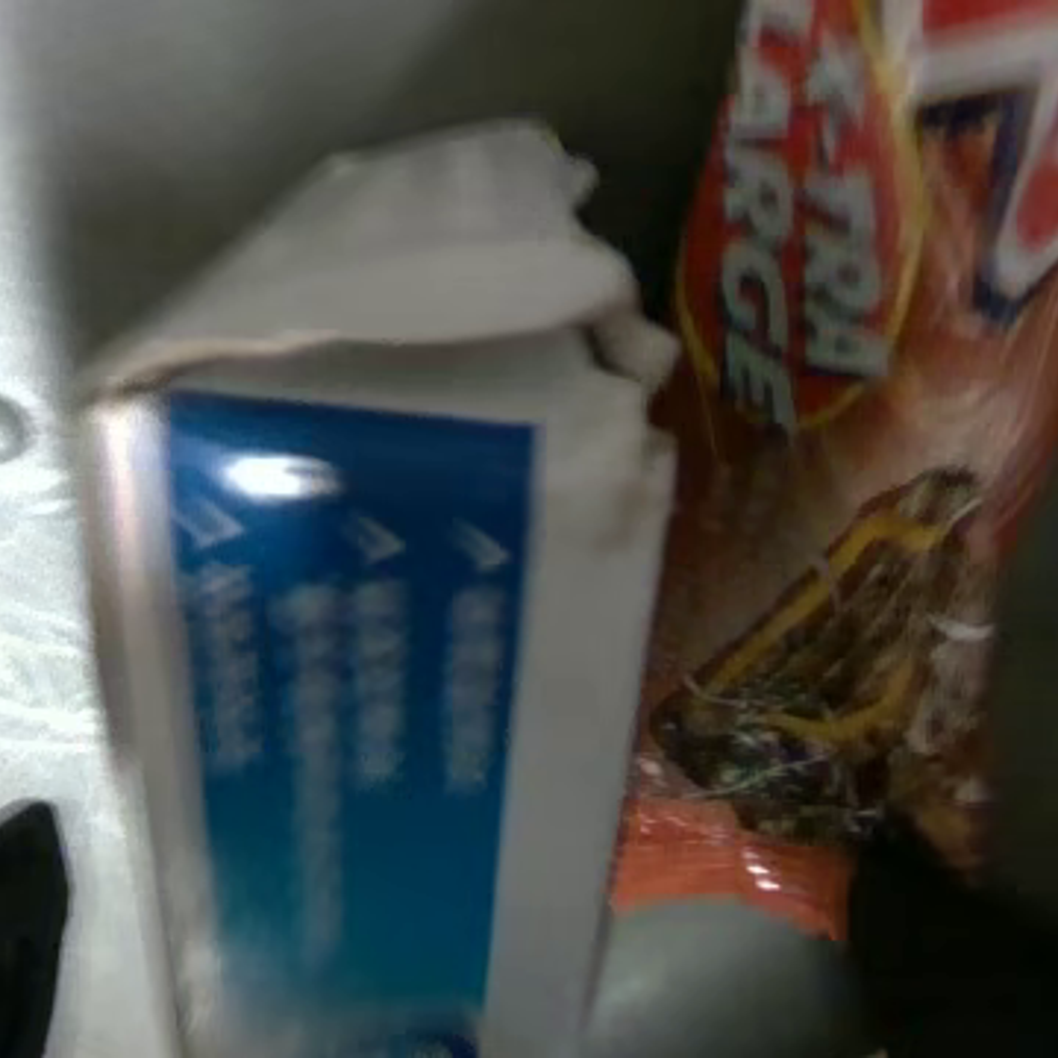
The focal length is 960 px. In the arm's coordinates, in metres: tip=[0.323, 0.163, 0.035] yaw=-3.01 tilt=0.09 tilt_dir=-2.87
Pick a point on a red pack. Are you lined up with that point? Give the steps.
Red pack: pixel (944, 136)
Spot straight below the gripper: (442, 786)
Error right in the image ≈ 0.031 m
Error up in the image ≈ 0.068 m
Image right, in the arm's axes = (cos(yaw), sin(yaw)) = (cos(-3.01), sin(-3.01)) = (-0.991, -0.131)
Image up, in the arm's axes = (-sin(yaw), cos(yaw)) = (0.131, -0.991)
Move = error right × image right + error up × image up = 0.031 × (-0.991, -0.131) + 0.068 × (0.131, -0.991) = (-0.022, -0.071) m
Goal = tip + move = (0.323, 0.163) + (-0.022, -0.071) = (0.301, 0.092) m
Length of the move = √((-0.022)² + (-0.071)²) = 0.074 m
Lined up (within 0.02 m)? 0.074 ≥ 0.02, so no
